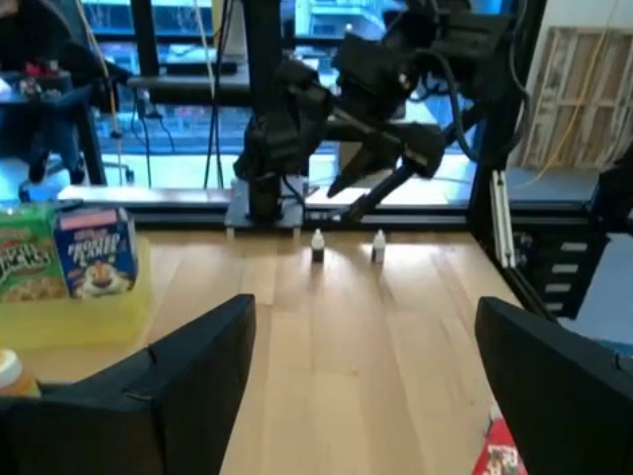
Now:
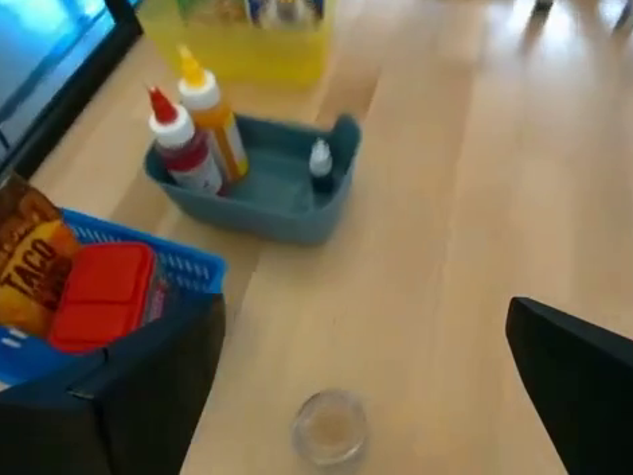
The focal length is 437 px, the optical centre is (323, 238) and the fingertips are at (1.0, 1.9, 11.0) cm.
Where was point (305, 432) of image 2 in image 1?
out of view
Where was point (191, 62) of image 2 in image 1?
out of view
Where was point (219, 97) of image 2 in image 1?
[20, 372]
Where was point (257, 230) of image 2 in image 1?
out of view
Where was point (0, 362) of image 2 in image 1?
out of view
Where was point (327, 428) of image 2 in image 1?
out of view
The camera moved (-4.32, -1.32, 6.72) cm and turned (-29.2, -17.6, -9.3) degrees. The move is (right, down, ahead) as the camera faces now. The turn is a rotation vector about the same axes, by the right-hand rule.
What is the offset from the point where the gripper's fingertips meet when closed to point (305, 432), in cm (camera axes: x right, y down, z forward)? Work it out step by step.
In image 1: out of view, so can't triangulate
Estimated depth ≈ 27.8 cm
Right of the camera = (x − centre x) × depth ÷ focal length = (305 − 323) × 27.8 ÷ 437 = -1.1 cm
Down from the camera = (y − centre y) × depth ÷ focal length = (432 − 238) × 27.8 ÷ 437 = 12.3 cm
From the fingertips = (right, down, depth) − fingertips = (-1.1, 12.3, 27.8) − (1.0, 1.9, 11.0) = (-2.1, 10.4, 16.8) cm
Would closing now pinch that exact spot? no
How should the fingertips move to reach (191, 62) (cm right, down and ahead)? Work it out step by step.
In image 1: out of view, so can't triangulate
Estimated depth ≈ 29.7 cm
Right of the camera ≈ -9.1 cm
Down from the camera ≈ -12.1 cm
From the fingertips = (right, down, depth) − fingertips = (-9.1, -12.1, 29.7) − (1.0, 1.9, 11.0) = (-10.1, -14.0, 18.7) cm
Would closing now pinch that exact spot? no
